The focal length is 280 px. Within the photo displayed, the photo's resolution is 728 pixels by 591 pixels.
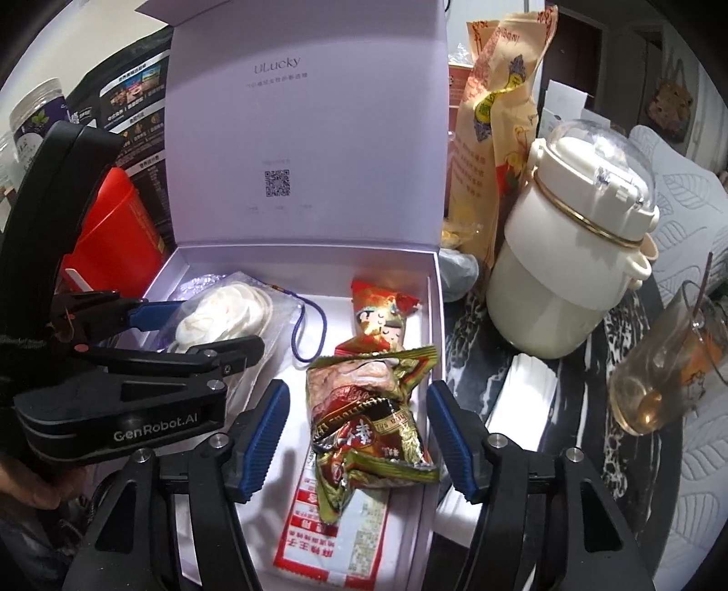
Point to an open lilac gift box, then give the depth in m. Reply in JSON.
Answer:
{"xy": [434, 290], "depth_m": 0.168}

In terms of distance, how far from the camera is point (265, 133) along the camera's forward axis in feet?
0.503

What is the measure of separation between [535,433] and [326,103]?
9.55 inches

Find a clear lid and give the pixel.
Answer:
(604, 149)

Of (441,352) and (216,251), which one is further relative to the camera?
(216,251)

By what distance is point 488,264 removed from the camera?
0.613 feet

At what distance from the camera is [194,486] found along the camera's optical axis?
5.2 centimetres

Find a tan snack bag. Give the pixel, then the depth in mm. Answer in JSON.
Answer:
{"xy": [496, 117], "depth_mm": 117}

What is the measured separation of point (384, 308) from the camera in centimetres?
18.4

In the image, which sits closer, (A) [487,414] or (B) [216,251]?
(A) [487,414]

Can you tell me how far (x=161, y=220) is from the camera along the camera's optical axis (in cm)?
21.9

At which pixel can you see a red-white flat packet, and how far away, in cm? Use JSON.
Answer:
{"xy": [337, 533], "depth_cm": 11.7}

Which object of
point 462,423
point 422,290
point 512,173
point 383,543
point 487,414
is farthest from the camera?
point 422,290

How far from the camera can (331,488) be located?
10.8cm

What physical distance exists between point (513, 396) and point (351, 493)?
11.2 centimetres

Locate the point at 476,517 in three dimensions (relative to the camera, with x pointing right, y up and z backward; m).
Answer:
(0.063, -0.111, -0.110)

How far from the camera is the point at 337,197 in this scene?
17.0cm

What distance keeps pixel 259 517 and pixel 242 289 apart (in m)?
0.144

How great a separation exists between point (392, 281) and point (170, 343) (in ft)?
0.506

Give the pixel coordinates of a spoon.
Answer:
(650,405)

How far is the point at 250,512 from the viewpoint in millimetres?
130

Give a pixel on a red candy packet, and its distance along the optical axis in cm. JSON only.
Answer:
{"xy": [377, 318], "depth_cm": 17.9}

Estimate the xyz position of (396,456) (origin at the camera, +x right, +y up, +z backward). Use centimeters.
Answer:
(1.6, -6.1, -10.4)
